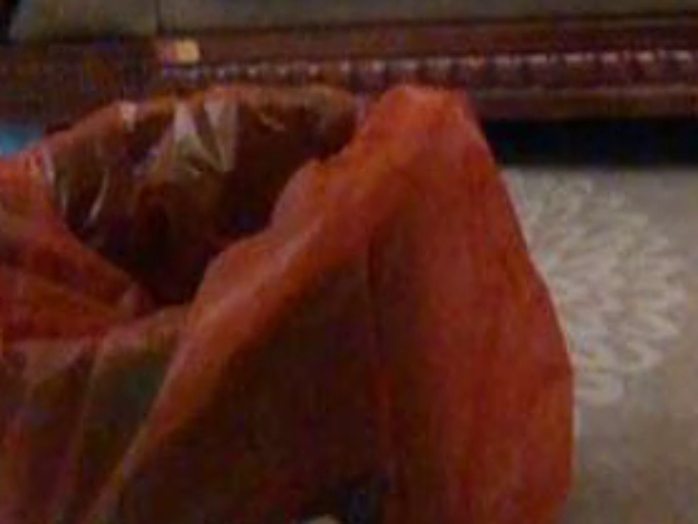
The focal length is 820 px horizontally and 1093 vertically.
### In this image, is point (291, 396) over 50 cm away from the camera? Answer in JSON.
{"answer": false}

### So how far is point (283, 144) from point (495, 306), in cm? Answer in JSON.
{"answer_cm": 15.5}

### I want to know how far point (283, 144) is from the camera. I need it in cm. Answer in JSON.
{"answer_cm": 47.9}

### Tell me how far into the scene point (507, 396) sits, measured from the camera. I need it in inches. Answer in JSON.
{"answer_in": 15.2}

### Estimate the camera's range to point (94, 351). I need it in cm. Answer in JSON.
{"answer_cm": 30.8}

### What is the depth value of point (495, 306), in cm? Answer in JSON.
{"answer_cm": 38.4}

